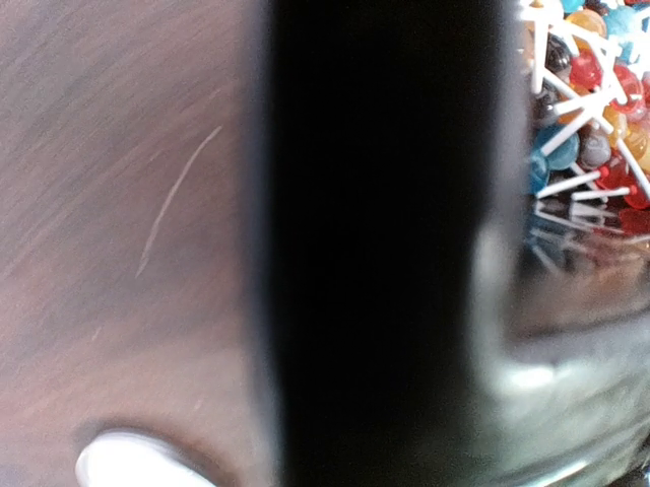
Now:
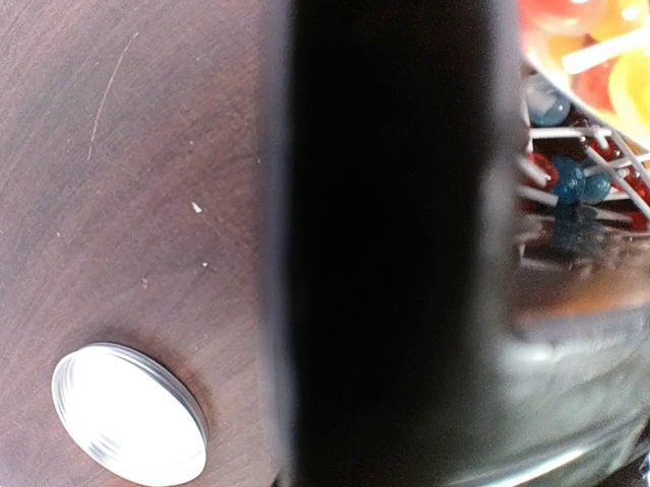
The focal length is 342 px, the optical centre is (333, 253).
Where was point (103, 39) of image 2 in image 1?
[169, 116]
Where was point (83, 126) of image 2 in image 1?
[137, 226]
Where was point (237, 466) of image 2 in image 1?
out of view
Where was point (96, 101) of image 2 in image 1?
[157, 202]
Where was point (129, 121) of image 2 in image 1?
[200, 241]
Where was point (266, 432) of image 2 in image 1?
out of view
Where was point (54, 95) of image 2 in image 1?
[97, 170]
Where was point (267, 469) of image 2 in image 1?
out of view
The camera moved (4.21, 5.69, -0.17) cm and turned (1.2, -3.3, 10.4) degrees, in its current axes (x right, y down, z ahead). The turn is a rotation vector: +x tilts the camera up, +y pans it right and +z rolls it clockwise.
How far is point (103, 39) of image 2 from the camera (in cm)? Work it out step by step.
Match in image 1: (169, 116)
Lens distortion: too large to triangulate
Depth ~ 10.0 cm
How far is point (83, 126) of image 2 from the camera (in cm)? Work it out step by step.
Match in image 1: (137, 226)
Lens distortion: too large to triangulate
Depth ~ 10.8 cm
